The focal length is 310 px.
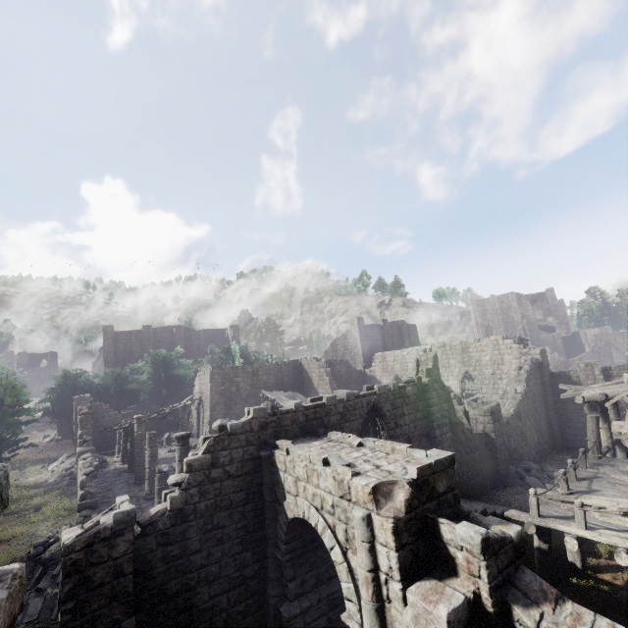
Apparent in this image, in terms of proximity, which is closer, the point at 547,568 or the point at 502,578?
the point at 502,578

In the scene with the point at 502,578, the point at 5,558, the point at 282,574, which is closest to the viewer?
the point at 502,578

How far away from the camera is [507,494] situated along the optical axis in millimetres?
16734

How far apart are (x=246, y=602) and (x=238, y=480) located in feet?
10.9

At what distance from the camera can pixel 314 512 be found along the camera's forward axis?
7582 mm

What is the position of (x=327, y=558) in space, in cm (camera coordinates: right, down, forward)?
(41, 749, 960)

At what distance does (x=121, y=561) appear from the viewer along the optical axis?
24.0 feet

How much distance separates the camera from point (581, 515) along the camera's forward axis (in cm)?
851

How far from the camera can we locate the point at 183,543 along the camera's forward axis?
8.41 metres

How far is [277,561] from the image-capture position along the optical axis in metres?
9.30

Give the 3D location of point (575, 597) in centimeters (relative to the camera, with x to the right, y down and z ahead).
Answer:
(761, 824, 914)

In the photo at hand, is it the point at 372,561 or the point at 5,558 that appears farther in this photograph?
the point at 5,558

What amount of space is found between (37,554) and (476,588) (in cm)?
1686

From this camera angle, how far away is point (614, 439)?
1588 centimetres

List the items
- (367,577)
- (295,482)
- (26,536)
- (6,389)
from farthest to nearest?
1. (6,389)
2. (26,536)
3. (295,482)
4. (367,577)

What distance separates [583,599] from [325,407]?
9.12 m

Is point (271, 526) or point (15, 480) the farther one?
point (15, 480)

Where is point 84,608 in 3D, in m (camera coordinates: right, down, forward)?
(-4.97, 6.40, 6.81)

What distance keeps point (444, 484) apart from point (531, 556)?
337 inches

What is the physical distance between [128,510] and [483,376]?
28823 millimetres

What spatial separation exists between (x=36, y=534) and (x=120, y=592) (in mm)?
13076

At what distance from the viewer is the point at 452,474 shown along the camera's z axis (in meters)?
6.79

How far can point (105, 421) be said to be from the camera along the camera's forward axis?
104 feet
